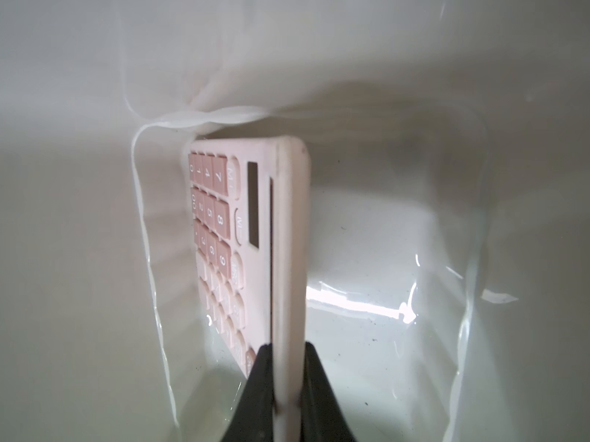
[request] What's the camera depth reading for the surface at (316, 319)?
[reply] 18.8 centimetres.
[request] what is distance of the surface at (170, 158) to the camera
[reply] 15.2 centimetres.
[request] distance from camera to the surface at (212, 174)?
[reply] 12.1 centimetres.
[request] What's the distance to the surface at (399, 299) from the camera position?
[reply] 16.8 centimetres.
